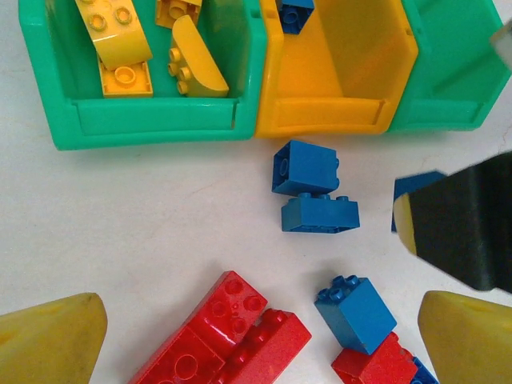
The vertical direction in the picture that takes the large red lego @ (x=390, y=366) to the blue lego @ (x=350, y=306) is up.
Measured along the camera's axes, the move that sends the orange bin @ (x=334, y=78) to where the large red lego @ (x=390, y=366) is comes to 1.4 centimeters right, 22.2 centimeters down and 9.1 centimeters back.
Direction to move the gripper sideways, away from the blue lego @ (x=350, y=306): left.
